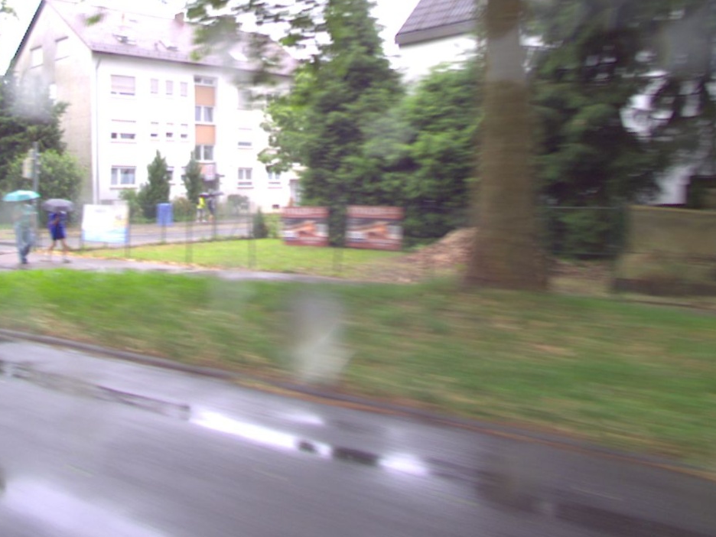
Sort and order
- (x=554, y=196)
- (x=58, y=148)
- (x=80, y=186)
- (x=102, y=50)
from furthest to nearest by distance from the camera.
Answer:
(x=102, y=50) > (x=58, y=148) > (x=80, y=186) > (x=554, y=196)

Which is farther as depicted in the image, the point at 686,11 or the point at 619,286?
the point at 686,11

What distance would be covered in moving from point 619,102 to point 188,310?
1166cm

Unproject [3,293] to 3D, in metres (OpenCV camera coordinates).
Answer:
(-4.92, 0.37, 10.08)

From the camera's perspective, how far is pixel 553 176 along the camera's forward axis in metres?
19.3

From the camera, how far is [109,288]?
1094 centimetres

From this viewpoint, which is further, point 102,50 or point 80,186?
point 102,50

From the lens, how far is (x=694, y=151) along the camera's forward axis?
18316 mm

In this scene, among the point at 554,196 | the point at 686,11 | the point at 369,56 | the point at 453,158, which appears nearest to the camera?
the point at 686,11

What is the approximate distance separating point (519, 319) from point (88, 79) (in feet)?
138

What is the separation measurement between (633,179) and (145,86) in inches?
1441

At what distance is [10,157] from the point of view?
40.6 meters

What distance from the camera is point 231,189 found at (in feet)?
173

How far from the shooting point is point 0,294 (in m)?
9.83

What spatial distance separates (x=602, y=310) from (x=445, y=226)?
1380 cm

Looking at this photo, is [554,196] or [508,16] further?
[554,196]

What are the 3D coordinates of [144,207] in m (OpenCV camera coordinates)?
(-12.36, -3.35, 42.81)

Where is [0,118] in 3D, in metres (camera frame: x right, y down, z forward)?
(-20.60, -8.31, 41.09)

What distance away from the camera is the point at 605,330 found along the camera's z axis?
7769 mm

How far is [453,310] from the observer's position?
835cm

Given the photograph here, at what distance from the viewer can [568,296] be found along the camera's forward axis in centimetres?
860

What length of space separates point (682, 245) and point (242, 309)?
361 inches

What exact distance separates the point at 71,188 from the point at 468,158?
78.5ft
